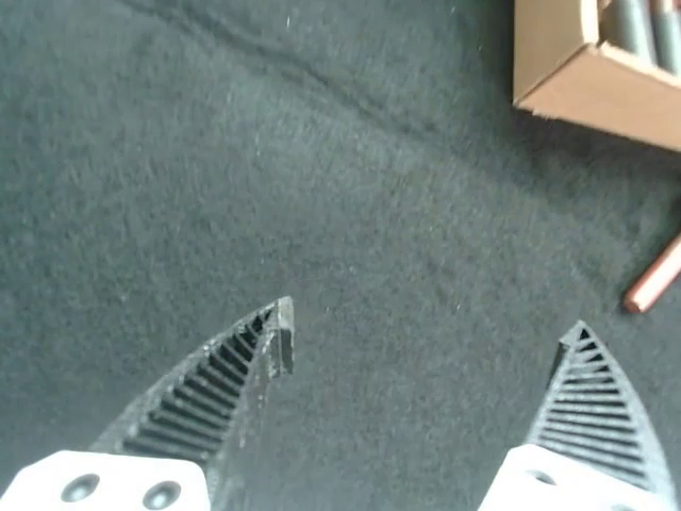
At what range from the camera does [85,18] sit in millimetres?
224

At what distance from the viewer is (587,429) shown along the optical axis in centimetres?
8.7

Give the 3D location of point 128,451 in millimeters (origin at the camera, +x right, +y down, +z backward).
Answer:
(-35, 35, -83)

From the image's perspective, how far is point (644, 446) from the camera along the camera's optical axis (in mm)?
82

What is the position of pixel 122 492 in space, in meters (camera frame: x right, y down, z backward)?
(-0.030, 0.035, -0.070)

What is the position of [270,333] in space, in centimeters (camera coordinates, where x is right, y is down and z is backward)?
(-1.5, 2.1, -11.8)

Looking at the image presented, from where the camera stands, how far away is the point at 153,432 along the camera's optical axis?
86mm

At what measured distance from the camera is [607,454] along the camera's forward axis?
0.270 feet

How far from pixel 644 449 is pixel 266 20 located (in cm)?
23.6

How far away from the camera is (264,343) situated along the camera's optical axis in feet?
0.374

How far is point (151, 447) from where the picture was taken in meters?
0.084

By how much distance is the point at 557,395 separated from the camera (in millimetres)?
94

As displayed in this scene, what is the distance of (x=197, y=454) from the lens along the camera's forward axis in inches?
3.33
